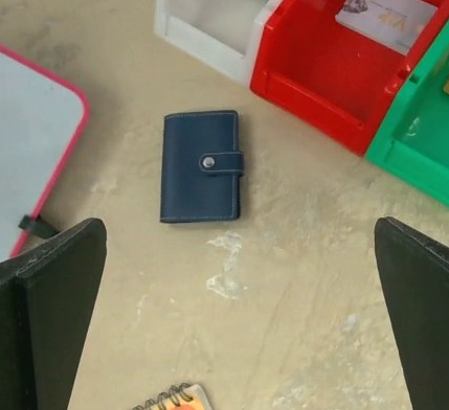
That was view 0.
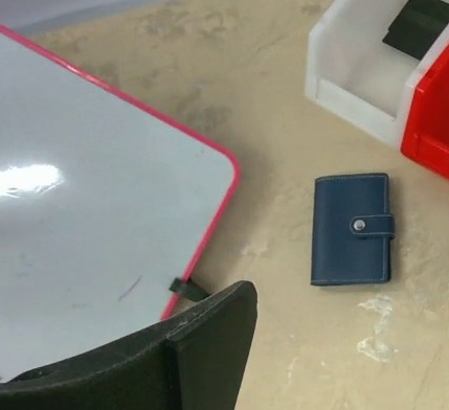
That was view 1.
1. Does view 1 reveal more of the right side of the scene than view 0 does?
no
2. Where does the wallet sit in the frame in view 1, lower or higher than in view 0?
lower
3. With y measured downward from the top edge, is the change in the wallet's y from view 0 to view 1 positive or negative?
positive
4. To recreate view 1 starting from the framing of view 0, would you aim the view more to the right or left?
left
